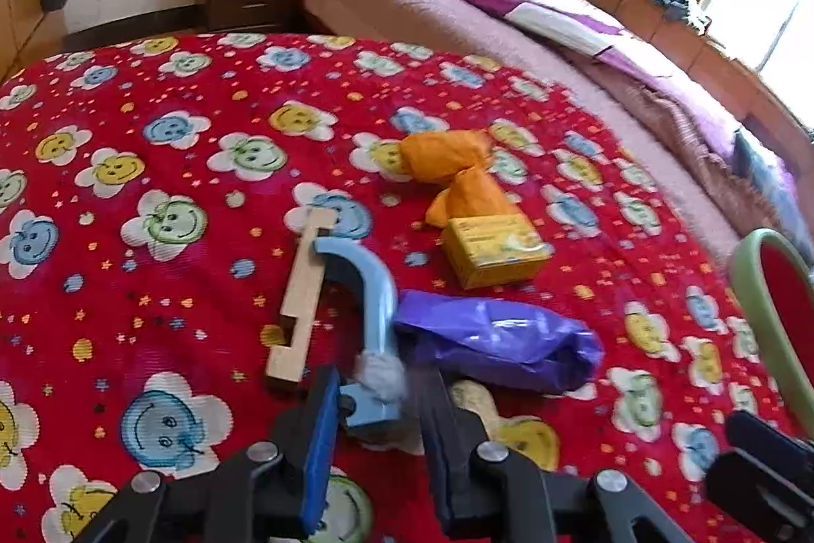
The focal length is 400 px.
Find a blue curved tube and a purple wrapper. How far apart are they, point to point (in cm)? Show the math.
Blue curved tube: pixel (372, 313), depth ≈ 12.9 cm
Purple wrapper: pixel (497, 340), depth ≈ 12.3 cm
Gap in the image plane ≈ 4.1 cm
Depth gap = 12.9 - 12.3 = 0.6 cm
Distance = √(gap in the image plane² + depth gap²) = √(4.1² + 0.6²) = 4.1 cm
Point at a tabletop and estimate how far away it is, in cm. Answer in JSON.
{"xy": [68, 212], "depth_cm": 13.8}
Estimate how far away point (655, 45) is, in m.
2.041
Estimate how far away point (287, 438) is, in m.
0.083
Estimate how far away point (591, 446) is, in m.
0.130
